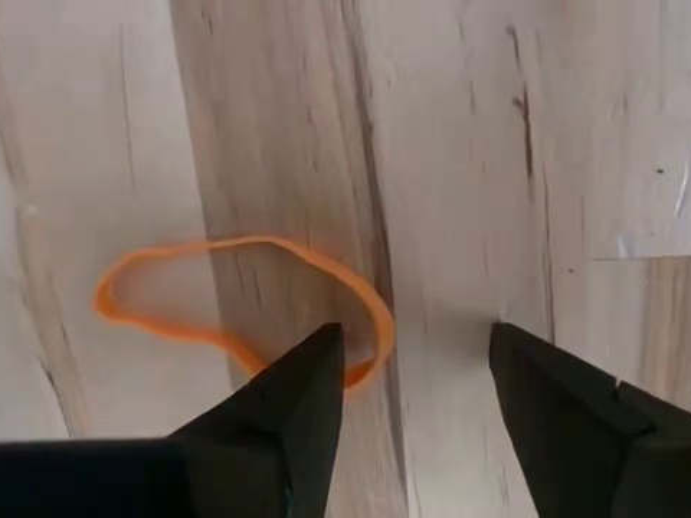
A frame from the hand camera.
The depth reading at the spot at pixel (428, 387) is 10.4 cm.
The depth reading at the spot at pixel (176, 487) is 3.6 cm.
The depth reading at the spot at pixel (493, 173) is 8.9 cm.
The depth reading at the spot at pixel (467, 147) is 8.9 cm.
